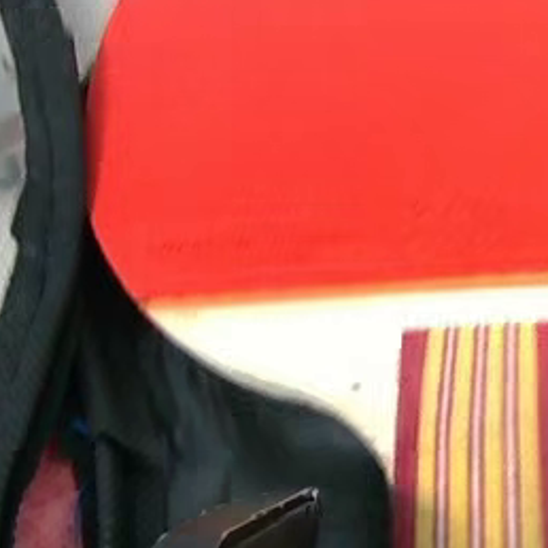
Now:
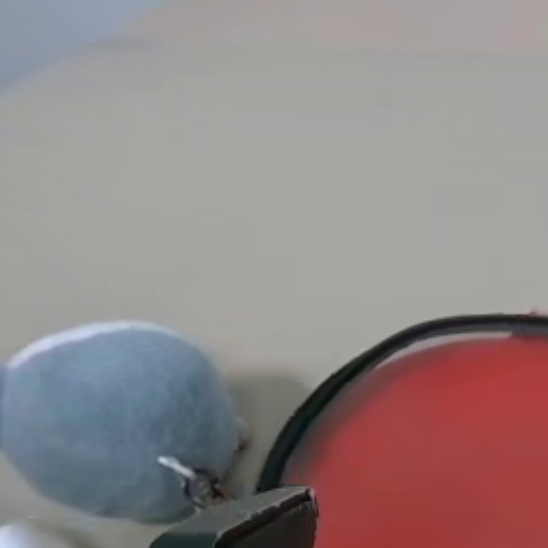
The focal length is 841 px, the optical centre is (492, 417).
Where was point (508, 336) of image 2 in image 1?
out of view
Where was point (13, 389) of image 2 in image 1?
out of view
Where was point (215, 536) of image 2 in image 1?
on the gripper
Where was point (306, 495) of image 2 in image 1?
on the gripper
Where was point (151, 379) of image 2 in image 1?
out of view
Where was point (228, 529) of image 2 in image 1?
on the gripper
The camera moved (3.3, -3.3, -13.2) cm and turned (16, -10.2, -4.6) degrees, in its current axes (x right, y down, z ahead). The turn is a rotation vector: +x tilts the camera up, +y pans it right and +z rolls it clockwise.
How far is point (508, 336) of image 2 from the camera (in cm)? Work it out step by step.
Match in image 1: out of view, so can't triangulate
Depth by eye: about 33.1 cm
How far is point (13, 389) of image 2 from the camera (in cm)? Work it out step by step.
Match in image 1: out of view, so can't triangulate
Depth by eye: about 28.1 cm
